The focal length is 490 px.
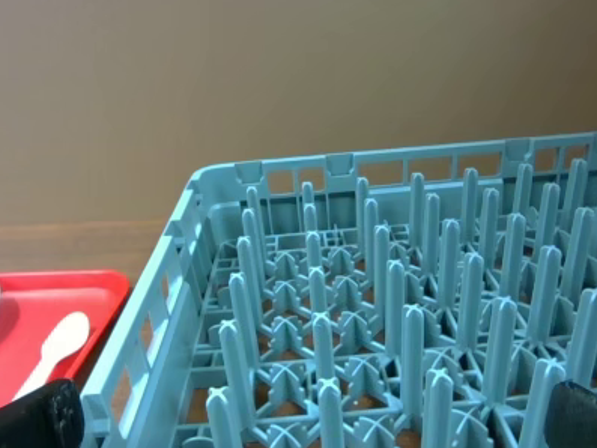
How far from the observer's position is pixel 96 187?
2.129 ft

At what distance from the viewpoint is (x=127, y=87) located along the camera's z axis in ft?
1.95

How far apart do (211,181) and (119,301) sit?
148 mm

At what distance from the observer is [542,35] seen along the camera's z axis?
536mm

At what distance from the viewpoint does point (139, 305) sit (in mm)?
290

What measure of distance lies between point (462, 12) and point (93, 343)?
498 millimetres

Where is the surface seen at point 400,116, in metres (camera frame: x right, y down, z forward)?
(0.123, -0.130, 0.584)

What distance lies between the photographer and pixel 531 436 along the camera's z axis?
0.815ft

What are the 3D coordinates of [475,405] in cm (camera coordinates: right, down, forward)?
(11.3, 11.6, 30.6)

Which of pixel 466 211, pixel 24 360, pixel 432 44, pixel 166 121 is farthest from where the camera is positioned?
pixel 166 121

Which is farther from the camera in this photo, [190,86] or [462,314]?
[190,86]

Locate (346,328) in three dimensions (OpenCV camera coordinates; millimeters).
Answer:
(36, 78, 366)

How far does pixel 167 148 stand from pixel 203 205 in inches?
6.70

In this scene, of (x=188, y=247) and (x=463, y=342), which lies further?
(x=188, y=247)

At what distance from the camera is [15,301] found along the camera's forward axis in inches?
19.30

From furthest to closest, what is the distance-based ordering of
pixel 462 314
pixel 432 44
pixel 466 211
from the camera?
pixel 432 44 > pixel 466 211 > pixel 462 314

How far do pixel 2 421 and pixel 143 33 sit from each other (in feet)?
1.87

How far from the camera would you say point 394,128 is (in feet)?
1.94

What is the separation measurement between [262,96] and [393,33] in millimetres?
168

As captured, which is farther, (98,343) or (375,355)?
(98,343)

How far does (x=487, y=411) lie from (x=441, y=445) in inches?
2.93

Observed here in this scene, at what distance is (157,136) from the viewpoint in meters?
0.62

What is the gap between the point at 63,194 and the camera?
657 millimetres
